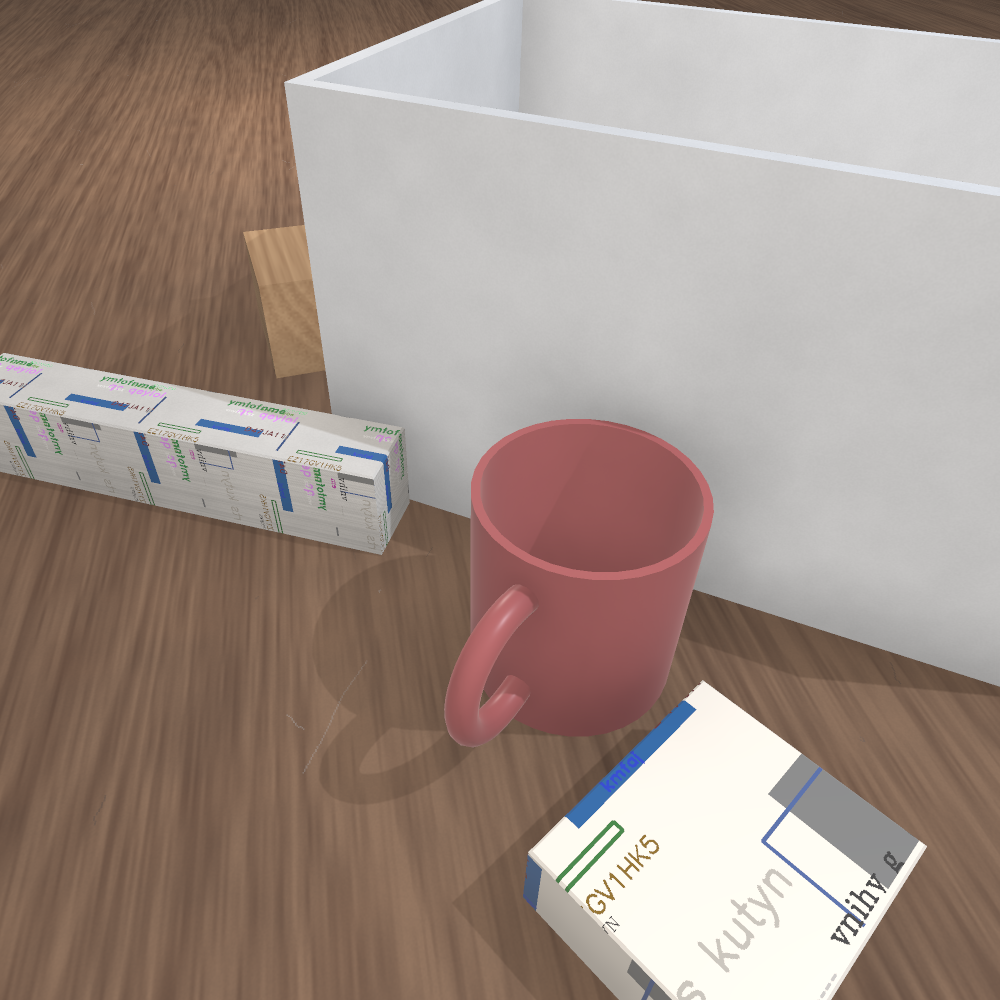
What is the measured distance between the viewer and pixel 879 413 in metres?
0.245

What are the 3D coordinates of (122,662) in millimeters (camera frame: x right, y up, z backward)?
(-140, -60, -289)

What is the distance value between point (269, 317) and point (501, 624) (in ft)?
0.849

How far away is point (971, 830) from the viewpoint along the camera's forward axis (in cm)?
25.0

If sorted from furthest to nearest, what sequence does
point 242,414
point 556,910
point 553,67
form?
point 553,67
point 242,414
point 556,910

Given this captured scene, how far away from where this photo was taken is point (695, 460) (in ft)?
0.930

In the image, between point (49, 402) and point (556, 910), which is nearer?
point (556, 910)

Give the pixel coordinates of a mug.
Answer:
(576, 619)

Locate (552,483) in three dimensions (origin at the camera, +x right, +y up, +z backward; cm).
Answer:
(1.9, 0.6, -28.8)

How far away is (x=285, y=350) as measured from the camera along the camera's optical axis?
1.384 ft

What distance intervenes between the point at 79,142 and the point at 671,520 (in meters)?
0.695

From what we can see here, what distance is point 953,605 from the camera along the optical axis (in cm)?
27.8

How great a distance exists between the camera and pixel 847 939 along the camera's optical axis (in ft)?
0.642

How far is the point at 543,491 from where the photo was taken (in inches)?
11.40

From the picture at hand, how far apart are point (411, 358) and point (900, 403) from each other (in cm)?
17.3

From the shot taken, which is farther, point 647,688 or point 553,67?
point 553,67

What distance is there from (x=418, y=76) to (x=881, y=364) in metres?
0.216

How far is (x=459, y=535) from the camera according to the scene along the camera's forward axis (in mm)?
343
